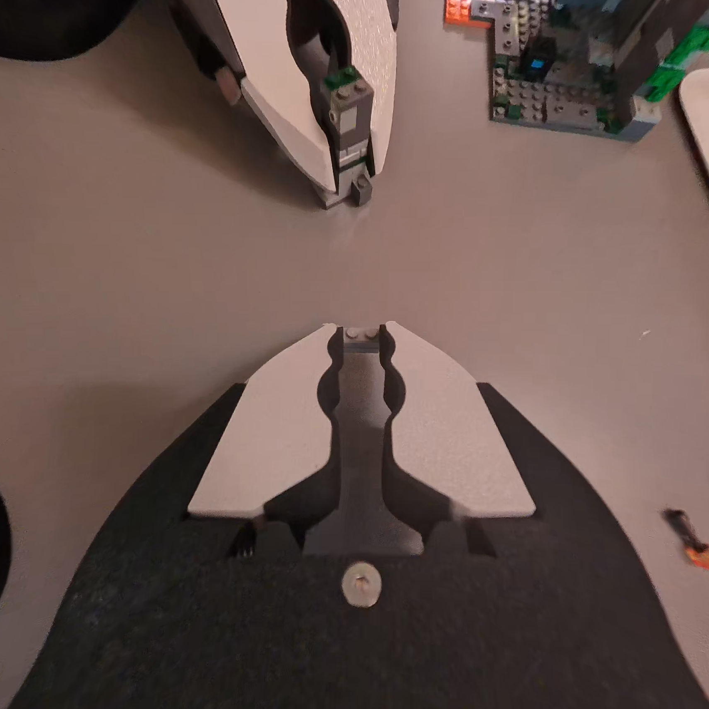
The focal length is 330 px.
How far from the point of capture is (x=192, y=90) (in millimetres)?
199

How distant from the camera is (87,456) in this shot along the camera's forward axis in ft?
0.486

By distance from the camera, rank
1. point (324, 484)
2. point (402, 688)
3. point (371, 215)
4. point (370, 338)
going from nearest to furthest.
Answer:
point (402, 688)
point (324, 484)
point (370, 338)
point (371, 215)

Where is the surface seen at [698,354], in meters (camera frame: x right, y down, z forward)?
(0.184, 0.000, 0.175)

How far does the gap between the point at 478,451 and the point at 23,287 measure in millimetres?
214

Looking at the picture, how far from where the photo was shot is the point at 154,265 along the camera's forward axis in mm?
171

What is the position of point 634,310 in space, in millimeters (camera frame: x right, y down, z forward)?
(153, -25, 179)

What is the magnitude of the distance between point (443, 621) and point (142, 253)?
19.6 cm

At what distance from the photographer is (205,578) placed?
51 millimetres

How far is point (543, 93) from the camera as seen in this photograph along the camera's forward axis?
0.209m

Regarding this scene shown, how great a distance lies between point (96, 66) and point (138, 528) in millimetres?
269

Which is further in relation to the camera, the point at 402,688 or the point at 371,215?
the point at 371,215

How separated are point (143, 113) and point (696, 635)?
14.80 inches

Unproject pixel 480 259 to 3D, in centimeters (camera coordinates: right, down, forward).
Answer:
(7.0, -5.3, 18.2)

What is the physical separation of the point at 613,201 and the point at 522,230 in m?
0.064

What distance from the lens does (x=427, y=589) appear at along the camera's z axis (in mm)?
49

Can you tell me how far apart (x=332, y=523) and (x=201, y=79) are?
259 mm

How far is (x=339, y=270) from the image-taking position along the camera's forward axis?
176 mm

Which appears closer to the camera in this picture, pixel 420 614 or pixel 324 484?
pixel 420 614

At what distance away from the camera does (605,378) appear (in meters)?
0.169

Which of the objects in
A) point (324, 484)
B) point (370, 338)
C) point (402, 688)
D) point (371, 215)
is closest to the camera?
point (402, 688)

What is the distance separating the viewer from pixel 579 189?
19.7 centimetres

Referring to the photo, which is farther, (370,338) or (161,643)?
(370,338)
